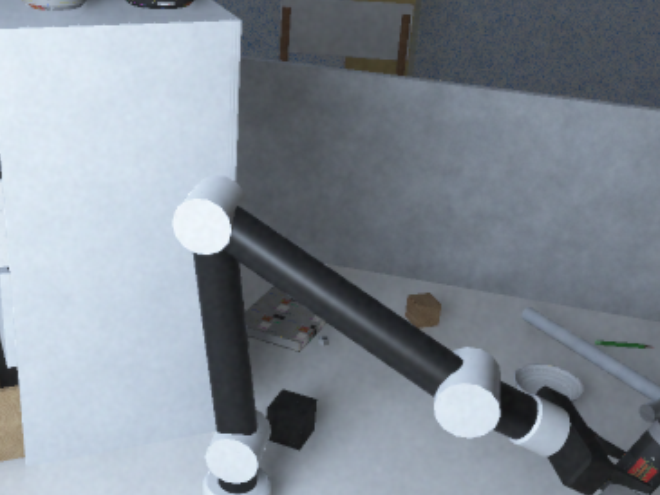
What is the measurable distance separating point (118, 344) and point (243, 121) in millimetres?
984

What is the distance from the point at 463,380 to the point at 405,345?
0.066 metres

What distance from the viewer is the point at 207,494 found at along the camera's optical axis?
1.140 meters

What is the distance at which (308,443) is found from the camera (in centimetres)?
129.5

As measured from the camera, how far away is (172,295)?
1182 mm

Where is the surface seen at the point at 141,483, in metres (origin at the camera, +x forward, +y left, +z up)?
(1.193, 0.236, -0.296)

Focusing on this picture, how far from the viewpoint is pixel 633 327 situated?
1.658 m

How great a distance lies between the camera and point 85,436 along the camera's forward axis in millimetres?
1219

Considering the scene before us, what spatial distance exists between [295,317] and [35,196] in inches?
23.75

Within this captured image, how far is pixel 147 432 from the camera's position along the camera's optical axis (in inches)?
49.45

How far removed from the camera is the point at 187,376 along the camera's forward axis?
124.4cm

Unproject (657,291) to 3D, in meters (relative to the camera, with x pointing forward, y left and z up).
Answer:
(2.022, -0.670, -0.092)

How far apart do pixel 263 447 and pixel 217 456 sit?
0.181 feet

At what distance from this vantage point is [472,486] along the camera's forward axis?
124.3 centimetres
